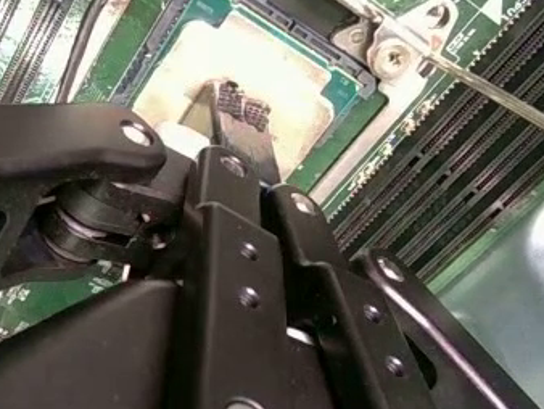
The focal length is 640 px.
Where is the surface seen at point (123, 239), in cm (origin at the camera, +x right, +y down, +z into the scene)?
(-2.8, 0.6, 11.8)

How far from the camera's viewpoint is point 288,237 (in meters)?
0.122

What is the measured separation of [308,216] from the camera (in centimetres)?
13.4

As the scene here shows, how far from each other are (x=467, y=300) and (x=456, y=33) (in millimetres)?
80

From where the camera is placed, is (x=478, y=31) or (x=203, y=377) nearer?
(x=203, y=377)

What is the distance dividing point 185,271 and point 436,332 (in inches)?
2.02

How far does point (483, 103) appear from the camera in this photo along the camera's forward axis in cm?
17.0

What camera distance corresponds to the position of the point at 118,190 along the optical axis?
111 mm

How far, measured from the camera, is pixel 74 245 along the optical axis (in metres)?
0.112

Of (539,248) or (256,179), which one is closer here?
(256,179)

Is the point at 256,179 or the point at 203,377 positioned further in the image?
the point at 256,179

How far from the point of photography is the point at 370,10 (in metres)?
0.148

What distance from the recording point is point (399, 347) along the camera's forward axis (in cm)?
10.0

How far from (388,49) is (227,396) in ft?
0.342

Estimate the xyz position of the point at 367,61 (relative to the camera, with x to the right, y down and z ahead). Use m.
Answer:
(0.022, -0.033, 0.153)

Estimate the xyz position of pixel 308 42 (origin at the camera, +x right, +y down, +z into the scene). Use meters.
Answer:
(0.008, -0.037, 0.150)

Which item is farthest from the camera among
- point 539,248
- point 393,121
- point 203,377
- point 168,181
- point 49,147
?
point 539,248

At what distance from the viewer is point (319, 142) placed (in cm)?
16.5

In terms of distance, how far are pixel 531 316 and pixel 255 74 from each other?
9.8 cm

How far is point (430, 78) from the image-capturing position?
0.534ft

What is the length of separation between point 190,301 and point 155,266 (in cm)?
3.4

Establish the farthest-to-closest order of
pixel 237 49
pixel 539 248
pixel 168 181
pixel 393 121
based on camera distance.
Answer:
pixel 539 248 > pixel 393 121 > pixel 237 49 > pixel 168 181

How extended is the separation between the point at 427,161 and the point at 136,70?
0.263 feet
